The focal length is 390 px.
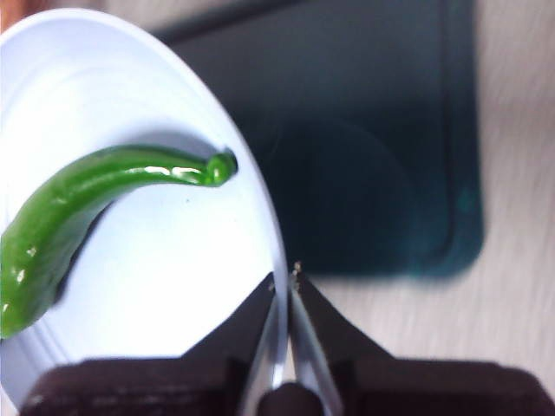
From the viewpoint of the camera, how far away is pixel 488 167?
18.1 centimetres

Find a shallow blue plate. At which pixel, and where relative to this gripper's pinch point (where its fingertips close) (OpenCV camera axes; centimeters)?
(174,286), offset (-4.8, 0.5, 4.5)

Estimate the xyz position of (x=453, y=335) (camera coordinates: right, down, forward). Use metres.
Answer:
(0.081, 0.062, 0.189)

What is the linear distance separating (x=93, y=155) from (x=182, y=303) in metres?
0.07

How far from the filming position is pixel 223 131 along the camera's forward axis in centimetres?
11.6

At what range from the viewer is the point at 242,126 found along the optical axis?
239 mm

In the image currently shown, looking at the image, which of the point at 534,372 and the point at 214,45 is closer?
the point at 534,372

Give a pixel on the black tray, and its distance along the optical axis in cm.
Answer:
(364,139), 20.4 cm

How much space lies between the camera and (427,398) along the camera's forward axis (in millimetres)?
53

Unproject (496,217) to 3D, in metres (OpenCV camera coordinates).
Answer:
(0.097, 0.005, 0.180)

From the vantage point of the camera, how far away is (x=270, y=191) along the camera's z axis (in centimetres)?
23.1

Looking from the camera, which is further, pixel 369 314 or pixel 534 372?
pixel 369 314

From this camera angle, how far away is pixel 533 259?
0.568ft

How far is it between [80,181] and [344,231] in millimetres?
127

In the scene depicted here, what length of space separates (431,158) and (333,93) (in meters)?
0.06

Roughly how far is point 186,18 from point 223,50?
0.131 feet

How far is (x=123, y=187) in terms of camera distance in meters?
0.16

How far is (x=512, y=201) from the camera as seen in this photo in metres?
0.18

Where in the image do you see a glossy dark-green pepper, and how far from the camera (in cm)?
(79, 209), 16.4 cm

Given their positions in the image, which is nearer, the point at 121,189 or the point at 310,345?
the point at 310,345
